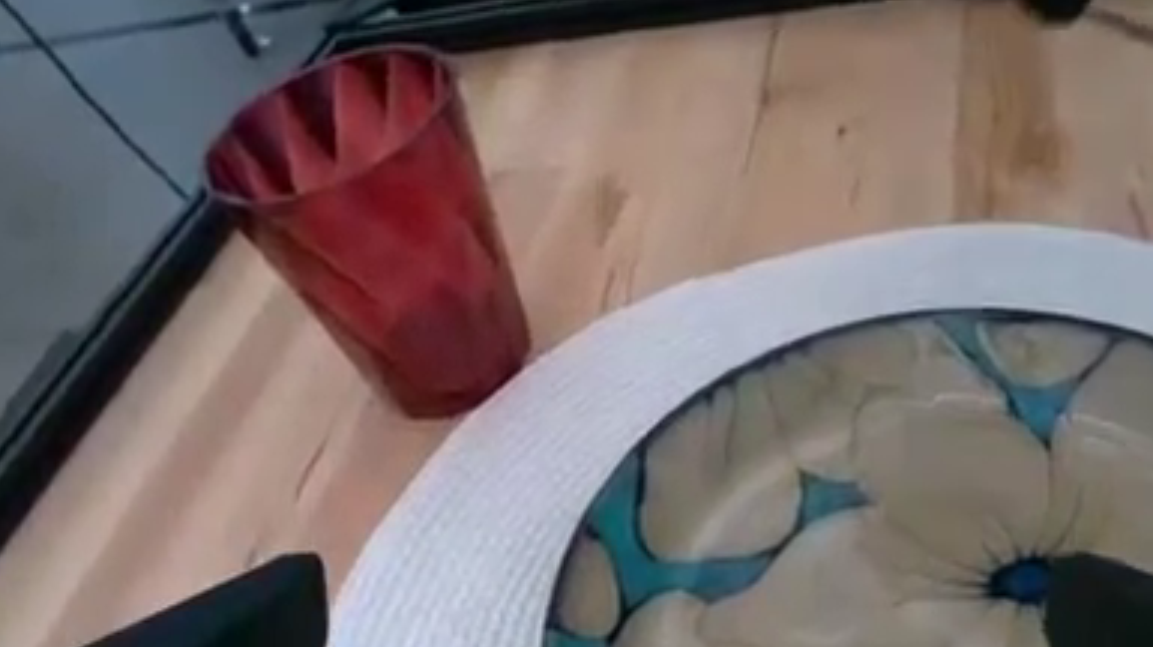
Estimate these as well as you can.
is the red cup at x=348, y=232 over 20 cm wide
no
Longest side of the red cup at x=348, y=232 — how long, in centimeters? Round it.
around 13 cm
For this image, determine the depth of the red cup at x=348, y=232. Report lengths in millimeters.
around 315 mm
